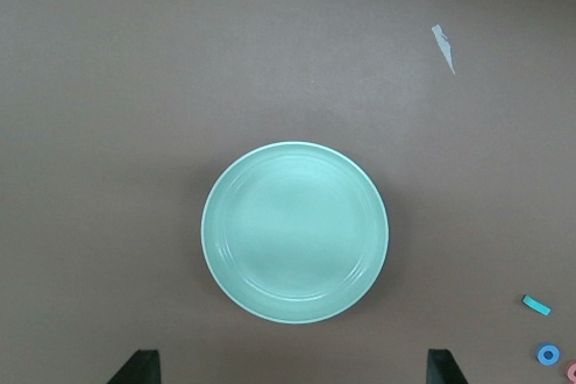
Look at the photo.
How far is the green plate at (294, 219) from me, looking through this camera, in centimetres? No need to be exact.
I'd say 50 cm.
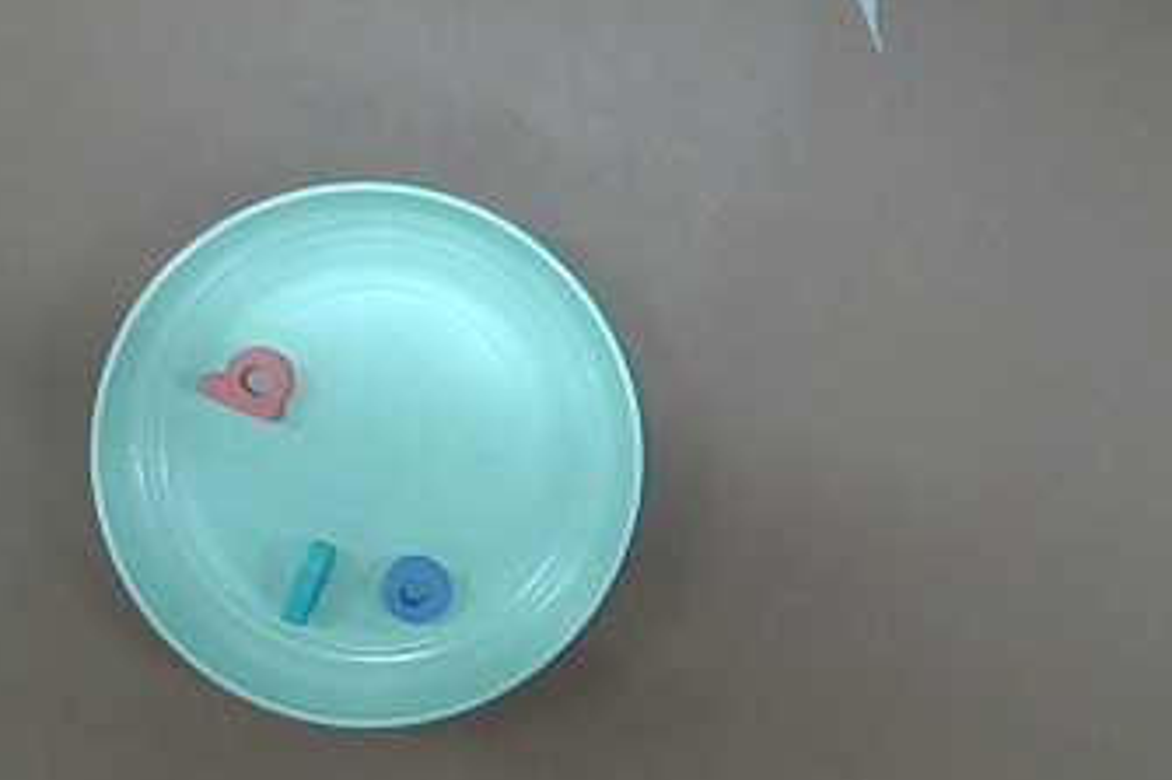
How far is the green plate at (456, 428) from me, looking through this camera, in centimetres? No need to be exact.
I'd say 51 cm.
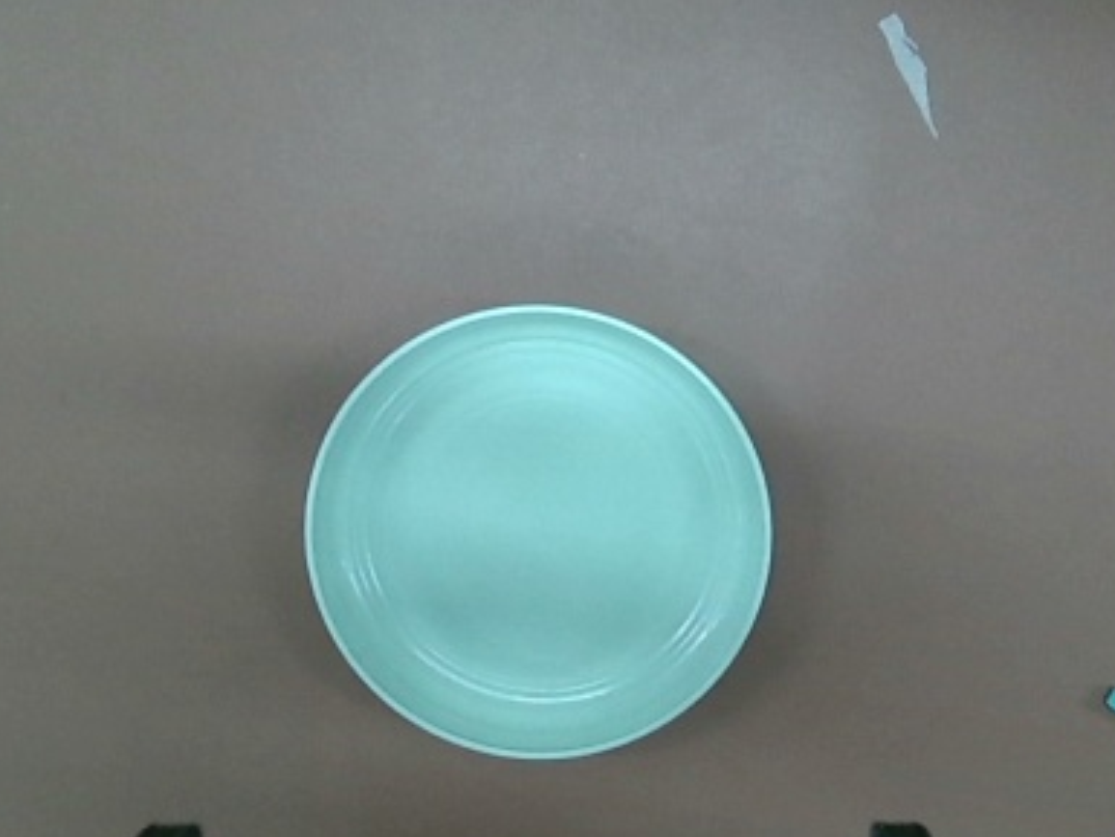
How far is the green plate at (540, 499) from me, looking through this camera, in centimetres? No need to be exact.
I'd say 50 cm.
